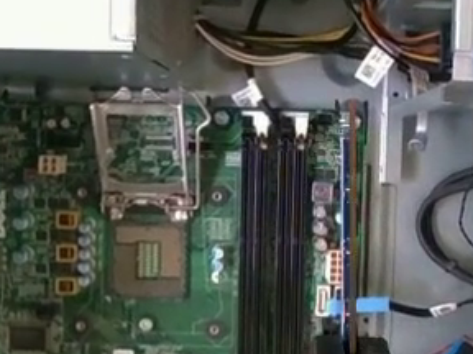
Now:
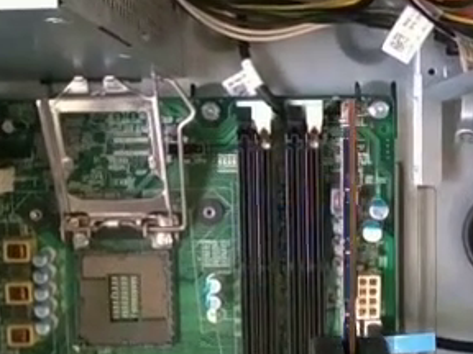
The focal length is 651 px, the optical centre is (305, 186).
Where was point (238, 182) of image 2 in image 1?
[241, 174]
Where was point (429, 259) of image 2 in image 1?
[388, 240]
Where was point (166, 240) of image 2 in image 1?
[183, 216]
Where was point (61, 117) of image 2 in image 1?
[107, 118]
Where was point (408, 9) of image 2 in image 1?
[375, 47]
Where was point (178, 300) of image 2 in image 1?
[189, 264]
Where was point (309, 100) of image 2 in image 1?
[298, 112]
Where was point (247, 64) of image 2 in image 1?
[251, 82]
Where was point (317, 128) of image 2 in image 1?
[304, 134]
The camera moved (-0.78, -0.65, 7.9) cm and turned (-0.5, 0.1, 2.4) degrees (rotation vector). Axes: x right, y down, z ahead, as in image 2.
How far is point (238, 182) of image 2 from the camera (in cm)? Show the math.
In image 1: (241, 174)
Lens distortion: small
Corrected for the turn = (241, 174) rotated by (0.5, -0.1, -2.4) degrees = (239, 171)
Disparity in y = 171 - 182 = -11 px
Pixels from centre = 171 - 186 = -15 px
Depth = (focal length * move down - pixels from centre * move ahead) / disparity = (651 * (-0.65) - (-15) * 7.9) / (-11) = (-423.15 - (-118.5)) / (-11) = -304.65 / (-11) = 27.7 cm
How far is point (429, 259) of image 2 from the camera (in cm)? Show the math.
In image 1: (388, 240)
Lens distortion: small
Corrected for the turn = (388, 240) rotated by (0.5, -0.1, -2.4) degrees = (389, 231)
Disparity in x = 389 - 429 = -40 px
Pixels from centre = 389 - 305 = 84 px
Depth = (focal length * move right - pixels from centre * move ahead) / disparity = (651 * (-0.78) - 84 * 7.9) / (-40) = (-507.78 - 663.6) / (-40) = -1171.38 / (-40) = 29.3 cm
